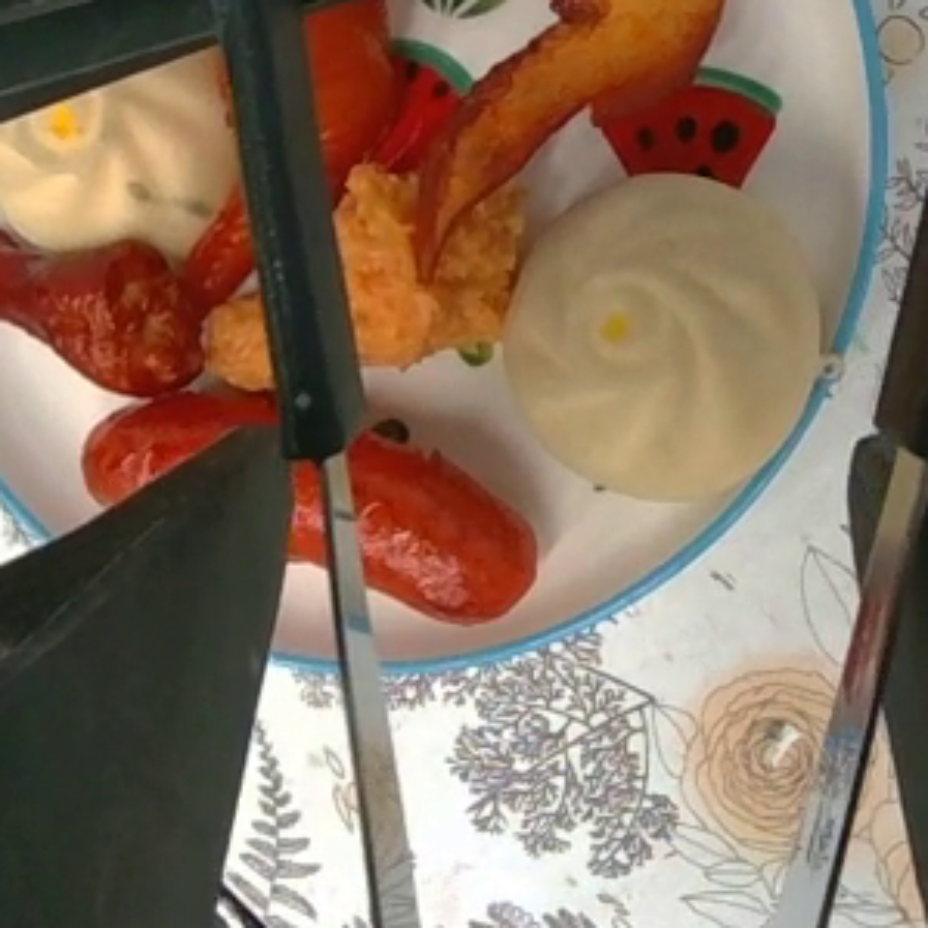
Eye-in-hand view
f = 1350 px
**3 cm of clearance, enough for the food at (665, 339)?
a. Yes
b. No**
b.

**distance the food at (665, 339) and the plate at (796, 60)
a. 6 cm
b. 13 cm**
a.

